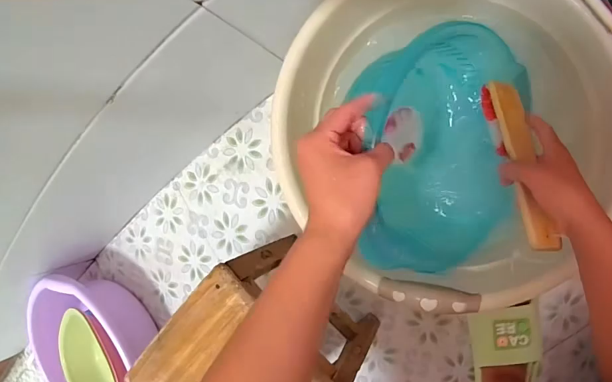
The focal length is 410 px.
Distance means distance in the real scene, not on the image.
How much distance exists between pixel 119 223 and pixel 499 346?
0.729 meters

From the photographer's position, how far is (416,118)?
1.756 ft

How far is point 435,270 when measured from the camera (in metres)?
0.441

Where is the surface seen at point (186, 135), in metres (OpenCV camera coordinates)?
(-0.221, -0.101, 0.720)

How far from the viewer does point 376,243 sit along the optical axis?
38.3 cm

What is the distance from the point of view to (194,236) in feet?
2.395

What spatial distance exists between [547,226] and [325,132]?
227 mm

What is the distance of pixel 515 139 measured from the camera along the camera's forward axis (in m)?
0.391

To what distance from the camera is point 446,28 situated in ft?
1.150

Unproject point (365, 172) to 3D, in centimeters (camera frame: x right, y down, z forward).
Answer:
(4.6, -1.4, 31.4)

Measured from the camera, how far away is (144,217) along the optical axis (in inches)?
30.08

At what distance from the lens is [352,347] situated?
499 mm

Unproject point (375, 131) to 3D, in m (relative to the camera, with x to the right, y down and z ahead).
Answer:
(0.059, -0.052, 0.348)

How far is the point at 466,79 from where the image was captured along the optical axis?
500 millimetres
